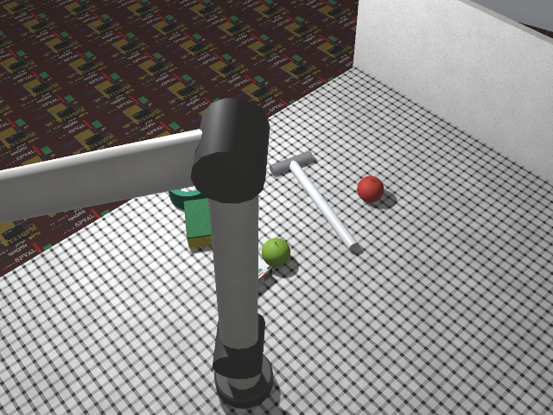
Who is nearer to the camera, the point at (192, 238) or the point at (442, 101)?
Should be the point at (192, 238).
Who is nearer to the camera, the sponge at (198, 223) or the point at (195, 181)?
Should be the point at (195, 181).
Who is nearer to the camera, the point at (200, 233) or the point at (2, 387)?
Should be the point at (2, 387).
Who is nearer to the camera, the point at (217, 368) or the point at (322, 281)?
Should be the point at (217, 368).
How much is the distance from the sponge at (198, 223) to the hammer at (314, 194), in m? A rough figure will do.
Roughly 0.3 m.
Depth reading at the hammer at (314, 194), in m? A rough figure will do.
Maybe 1.4 m.
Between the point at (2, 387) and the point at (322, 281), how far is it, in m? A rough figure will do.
About 0.7 m.
